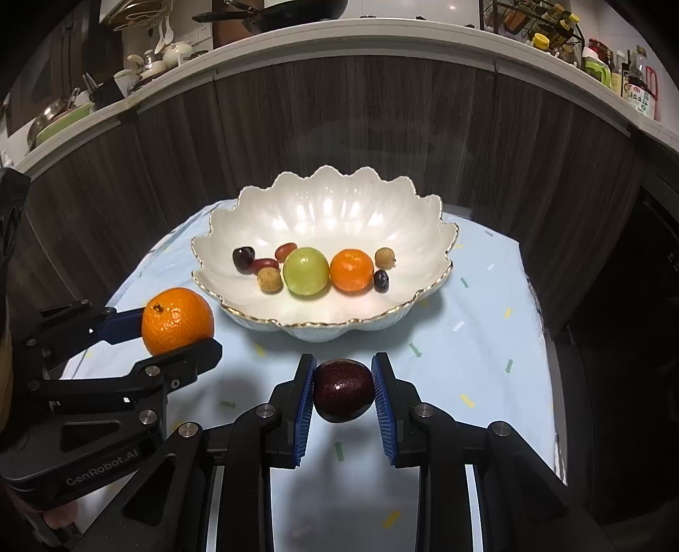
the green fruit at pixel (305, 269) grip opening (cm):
4.7
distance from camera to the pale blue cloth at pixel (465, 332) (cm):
23.5
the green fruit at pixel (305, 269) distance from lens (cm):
25.2
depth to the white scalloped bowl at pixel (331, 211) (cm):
36.7
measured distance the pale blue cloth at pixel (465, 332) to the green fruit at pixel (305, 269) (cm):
16.9
